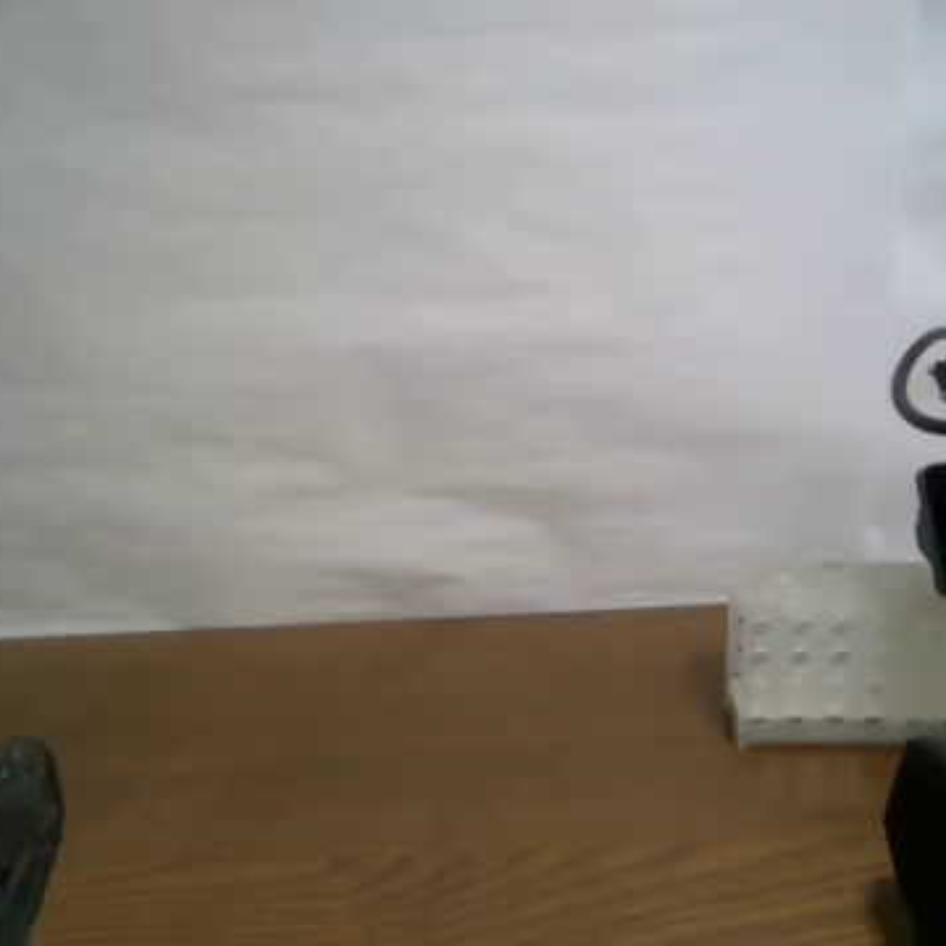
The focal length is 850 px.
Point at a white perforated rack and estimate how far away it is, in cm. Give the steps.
Position in the image: (868, 660)
Edge pixels: (894, 739), (897, 566)
Size in the image = √((897 - 894)² + (739 - 566)²) = 173 px
Real size ≈ 10.2 cm
Depth = focal length × real size / size in the image = 850 × 10.2 / 173 = 50.1 cm
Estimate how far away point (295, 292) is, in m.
0.623
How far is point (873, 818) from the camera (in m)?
0.443
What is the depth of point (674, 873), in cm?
41.6
